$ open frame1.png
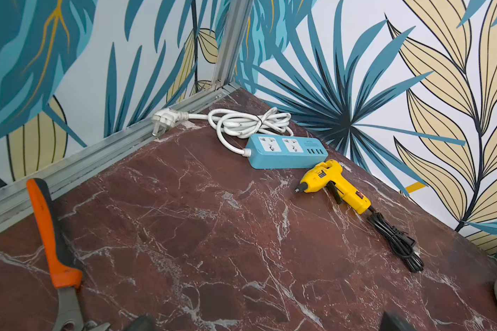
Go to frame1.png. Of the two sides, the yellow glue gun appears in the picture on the right.
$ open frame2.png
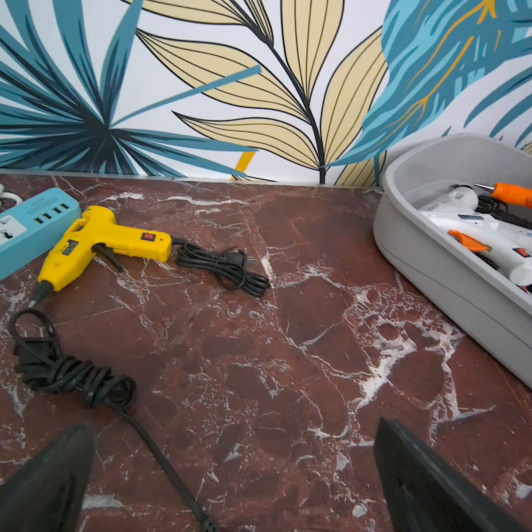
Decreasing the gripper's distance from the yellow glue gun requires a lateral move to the left.
